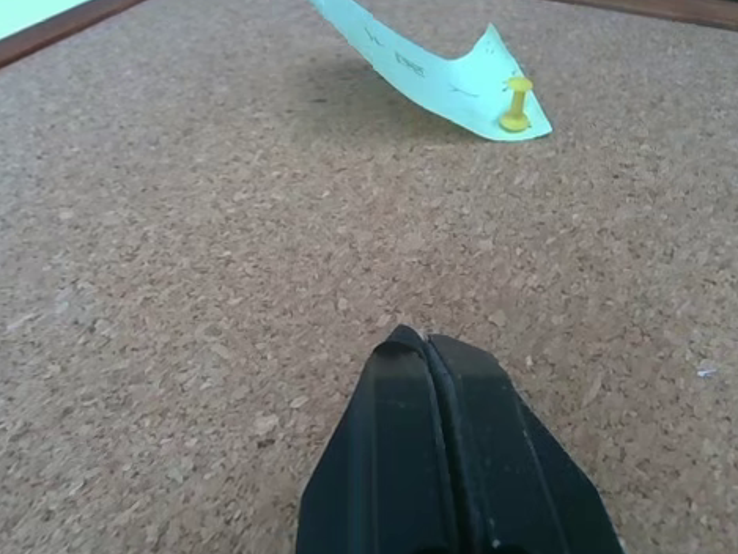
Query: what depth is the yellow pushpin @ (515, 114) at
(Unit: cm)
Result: Around 17.0 centimetres
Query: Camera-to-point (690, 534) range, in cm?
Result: Around 8.7 centimetres
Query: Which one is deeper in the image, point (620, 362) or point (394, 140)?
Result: Point (394, 140)
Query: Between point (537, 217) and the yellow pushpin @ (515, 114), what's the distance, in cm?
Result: Around 4.3 centimetres
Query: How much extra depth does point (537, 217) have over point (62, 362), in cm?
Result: Around 2.1 centimetres
